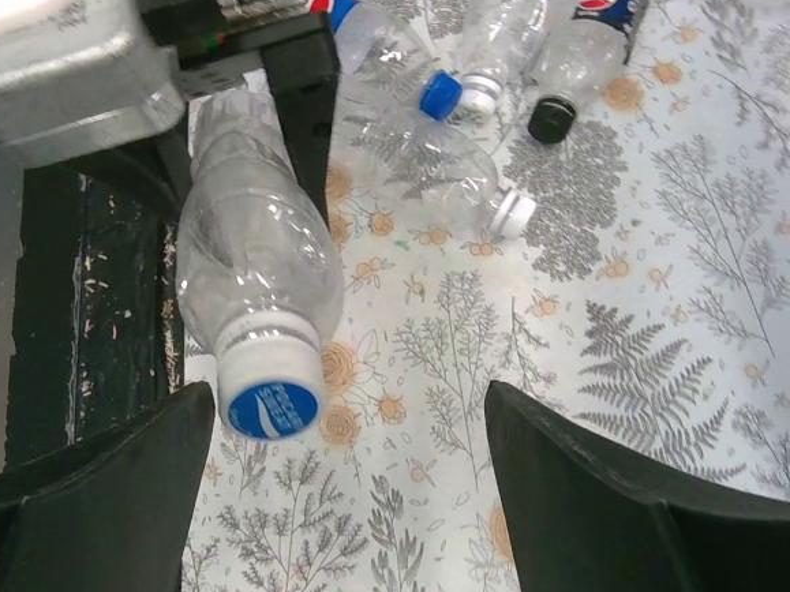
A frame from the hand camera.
What's the actual width across the white cap at (269, 366) in millimetres? Tell me briefly.
=> To fit around the white cap at (269, 366), the fingers should spread 28 millimeters.
What's the actual width across the dark cap at (551, 120) in millimetres? Tell me briefly.
=> To fit around the dark cap at (551, 120), the fingers should spread 27 millimeters.
What's the distance from my viewpoint to the dark cap at (551, 120) in millimetres? Tell me briefly.
=> The distance from the camera to the dark cap at (551, 120) is 374 millimeters.
